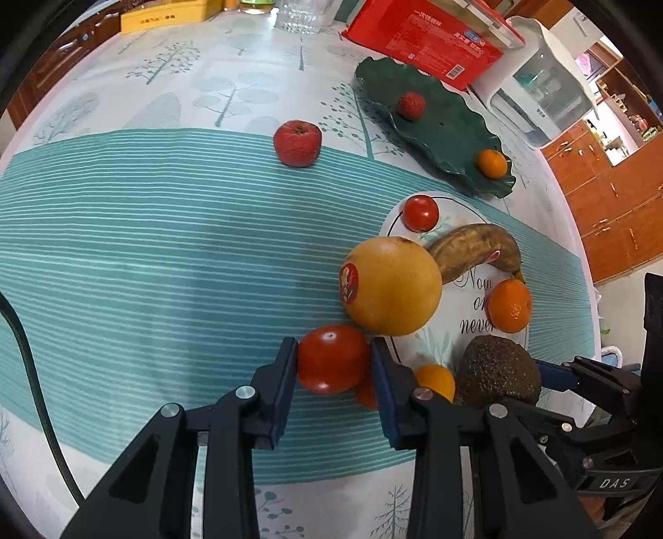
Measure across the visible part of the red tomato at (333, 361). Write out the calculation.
Physical span: about 3.2 cm
Edges: (332, 324), (335, 393)
Span in pixels = sqrt((335 - 332)^2 + (393 - 324)^2) = 69 px
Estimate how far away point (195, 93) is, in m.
0.157
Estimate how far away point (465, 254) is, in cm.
15.7
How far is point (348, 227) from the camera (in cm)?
16.4
